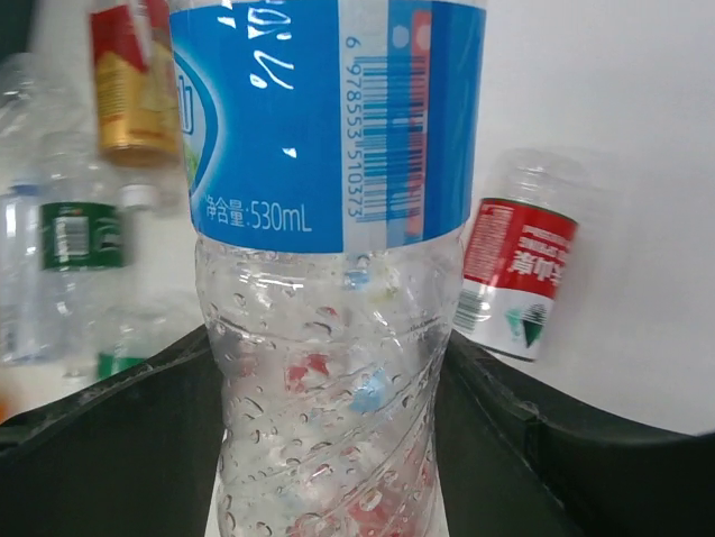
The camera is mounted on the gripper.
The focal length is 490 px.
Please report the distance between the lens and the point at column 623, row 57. Approximately 34.5 cm.
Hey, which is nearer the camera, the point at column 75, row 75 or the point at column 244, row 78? The point at column 244, row 78.
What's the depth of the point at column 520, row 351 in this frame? Approximately 29.8 cm.
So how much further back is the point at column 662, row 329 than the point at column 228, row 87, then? Approximately 25.6 cm.
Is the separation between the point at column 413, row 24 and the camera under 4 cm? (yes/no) No.
